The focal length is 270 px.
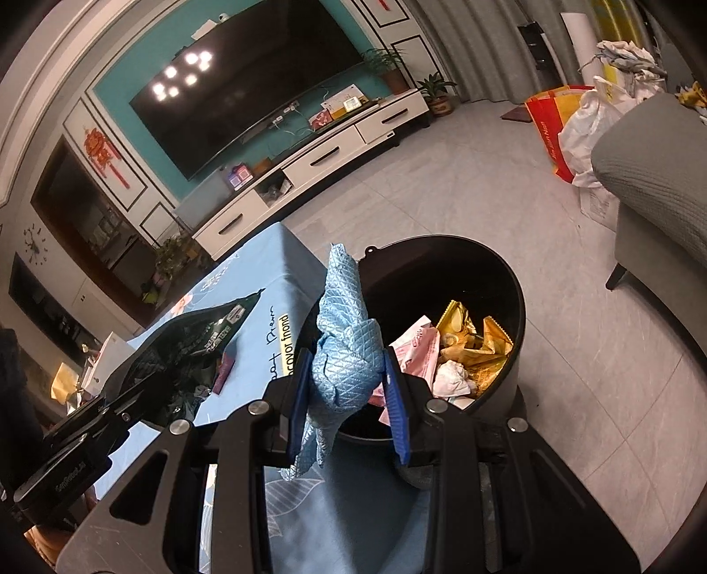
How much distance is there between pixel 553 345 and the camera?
1.573 feet

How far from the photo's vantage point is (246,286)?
460 millimetres

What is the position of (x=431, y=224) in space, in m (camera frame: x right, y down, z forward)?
(0.316, -0.242, 1.011)

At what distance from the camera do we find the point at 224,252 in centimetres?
190.0

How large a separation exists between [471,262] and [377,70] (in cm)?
218.1

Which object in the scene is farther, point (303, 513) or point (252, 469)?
point (303, 513)

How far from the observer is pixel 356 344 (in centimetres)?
11.2

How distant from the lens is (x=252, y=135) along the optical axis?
174.6 cm

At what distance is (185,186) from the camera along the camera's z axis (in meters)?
1.799

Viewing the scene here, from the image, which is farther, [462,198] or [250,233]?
[250,233]

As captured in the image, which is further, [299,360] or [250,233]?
[250,233]

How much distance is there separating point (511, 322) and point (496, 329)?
0.085ft

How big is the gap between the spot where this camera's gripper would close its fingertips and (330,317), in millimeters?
24

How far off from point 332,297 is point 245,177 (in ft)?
6.311

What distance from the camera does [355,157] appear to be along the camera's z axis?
5.892 feet

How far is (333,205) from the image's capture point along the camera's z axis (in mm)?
1628

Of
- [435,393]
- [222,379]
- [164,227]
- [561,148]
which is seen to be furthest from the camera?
[164,227]

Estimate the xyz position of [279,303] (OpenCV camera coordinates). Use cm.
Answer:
(-9.5, 2.4, 36.2)

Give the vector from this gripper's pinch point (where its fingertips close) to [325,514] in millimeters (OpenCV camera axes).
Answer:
(-19, 132, 19)

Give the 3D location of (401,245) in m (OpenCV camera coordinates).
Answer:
(0.057, -0.046, 0.298)

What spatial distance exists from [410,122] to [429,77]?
54.7 cm

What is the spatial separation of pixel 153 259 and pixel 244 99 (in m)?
2.878

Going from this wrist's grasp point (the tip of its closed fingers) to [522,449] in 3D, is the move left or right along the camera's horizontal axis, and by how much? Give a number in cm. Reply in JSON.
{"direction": "right", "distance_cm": 4.6}

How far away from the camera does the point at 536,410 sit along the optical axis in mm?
418

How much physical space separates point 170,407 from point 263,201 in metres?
1.867

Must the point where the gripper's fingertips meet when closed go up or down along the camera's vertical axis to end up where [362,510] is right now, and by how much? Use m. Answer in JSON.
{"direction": "down", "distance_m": 0.146}

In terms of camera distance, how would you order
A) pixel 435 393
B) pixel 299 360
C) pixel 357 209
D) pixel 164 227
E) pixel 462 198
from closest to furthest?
pixel 299 360 < pixel 435 393 < pixel 462 198 < pixel 357 209 < pixel 164 227
